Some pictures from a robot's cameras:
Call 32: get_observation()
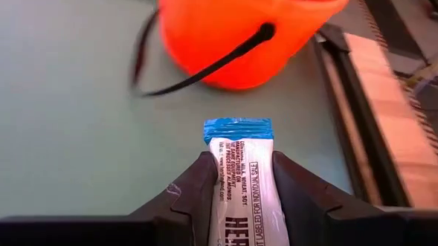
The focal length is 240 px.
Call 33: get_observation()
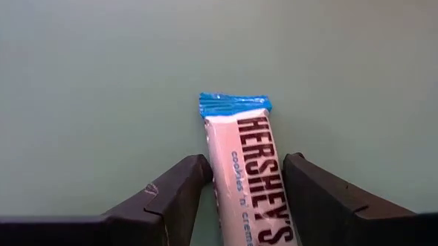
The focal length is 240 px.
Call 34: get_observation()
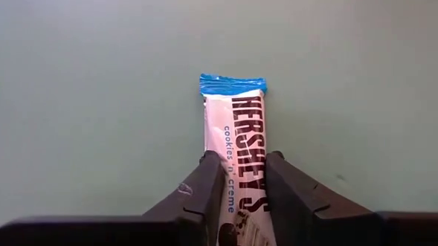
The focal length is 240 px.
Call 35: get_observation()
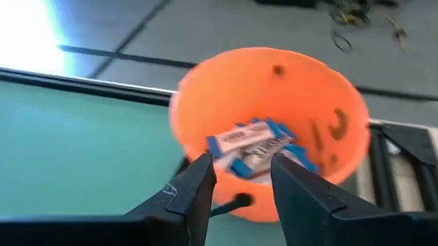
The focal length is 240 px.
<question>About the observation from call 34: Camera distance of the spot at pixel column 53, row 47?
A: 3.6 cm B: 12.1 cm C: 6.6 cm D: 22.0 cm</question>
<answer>B</answer>
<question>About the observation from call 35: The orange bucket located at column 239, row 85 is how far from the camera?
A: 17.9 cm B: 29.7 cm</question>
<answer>B</answer>
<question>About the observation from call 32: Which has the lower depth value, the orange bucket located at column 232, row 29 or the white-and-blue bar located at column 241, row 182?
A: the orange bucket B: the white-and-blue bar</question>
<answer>B</answer>
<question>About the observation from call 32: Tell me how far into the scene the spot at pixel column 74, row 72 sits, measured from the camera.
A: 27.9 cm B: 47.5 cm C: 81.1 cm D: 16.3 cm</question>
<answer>A</answer>
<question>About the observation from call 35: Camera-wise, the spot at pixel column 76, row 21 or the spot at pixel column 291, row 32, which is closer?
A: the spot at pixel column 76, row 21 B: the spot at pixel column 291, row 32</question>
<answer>B</answer>
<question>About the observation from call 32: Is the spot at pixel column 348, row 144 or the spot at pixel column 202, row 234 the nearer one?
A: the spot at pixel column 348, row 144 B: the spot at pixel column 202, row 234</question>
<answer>B</answer>
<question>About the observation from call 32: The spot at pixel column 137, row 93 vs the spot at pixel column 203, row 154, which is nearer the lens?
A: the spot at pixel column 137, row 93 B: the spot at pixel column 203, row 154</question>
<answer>B</answer>
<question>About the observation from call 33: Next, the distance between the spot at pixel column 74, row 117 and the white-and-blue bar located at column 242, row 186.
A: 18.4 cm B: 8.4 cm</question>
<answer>B</answer>
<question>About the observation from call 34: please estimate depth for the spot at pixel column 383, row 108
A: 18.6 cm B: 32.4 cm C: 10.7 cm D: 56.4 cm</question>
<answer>C</answer>
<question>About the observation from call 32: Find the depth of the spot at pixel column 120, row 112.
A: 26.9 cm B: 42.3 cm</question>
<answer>A</answer>
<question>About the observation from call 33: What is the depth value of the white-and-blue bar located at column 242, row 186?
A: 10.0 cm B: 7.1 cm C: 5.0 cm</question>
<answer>A</answer>
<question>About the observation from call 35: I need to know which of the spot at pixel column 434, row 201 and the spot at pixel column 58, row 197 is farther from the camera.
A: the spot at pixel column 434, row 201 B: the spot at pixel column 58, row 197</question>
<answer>B</answer>
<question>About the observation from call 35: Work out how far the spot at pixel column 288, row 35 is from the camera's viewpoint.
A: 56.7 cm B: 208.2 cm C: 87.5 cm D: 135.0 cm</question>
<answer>B</answer>
